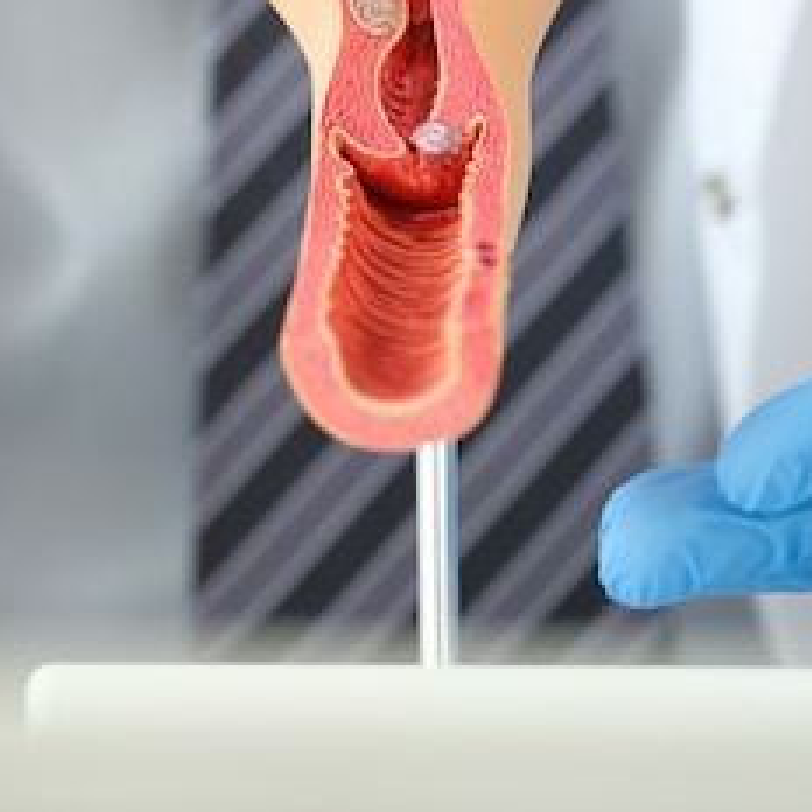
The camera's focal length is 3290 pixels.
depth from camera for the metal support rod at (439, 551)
469 mm
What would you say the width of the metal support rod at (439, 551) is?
5 mm
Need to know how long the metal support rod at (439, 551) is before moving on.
31 mm
